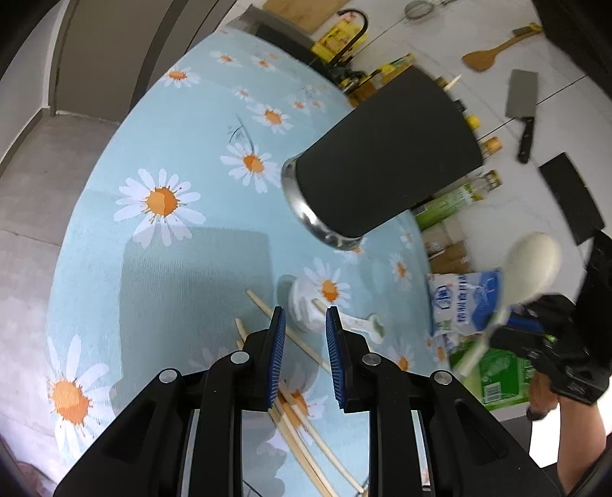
Of the two, point [494, 160] and point [361, 382], which one is farther back? Use a full sentence. -> Checking point [494, 160] against point [361, 382], the farther from the camera turns out to be point [494, 160].
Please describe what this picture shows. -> A black gripper is positioned above a table with a blue floral covering, on which lie a dark cylindrical container, a white spoon and several thin sticks, with another robotic gripper at the right and assorted kitchen items beyond.
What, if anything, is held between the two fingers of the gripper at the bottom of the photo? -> Nothing; its fingers are open.
Tell me the distance from the viewpoint to the white spoon at [306, 310]. (Unit: centimeters) Round it. Use a full sentence. -> The white spoon at [306, 310] appears at a camera distance of 17 cm.
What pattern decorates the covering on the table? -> The covering has a pattern of white daisies with orange centres on a light blue background.
Does point [140, 336] or point [456, 153] sit farther from the camera? Use a full sentence. -> Out of point [140, 336] and point [456, 153], the one further from the camera is point [456, 153].
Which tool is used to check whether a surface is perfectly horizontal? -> A spirit level
At what distance from the camera does point [303, 73] appear (centimeters)? Round it. Use a full sentence. -> The camera's distance to point [303, 73] comes out to 44 cm.
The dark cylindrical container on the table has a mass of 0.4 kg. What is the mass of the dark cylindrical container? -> The dark cylindrical container has a mass of 0.4 kg.
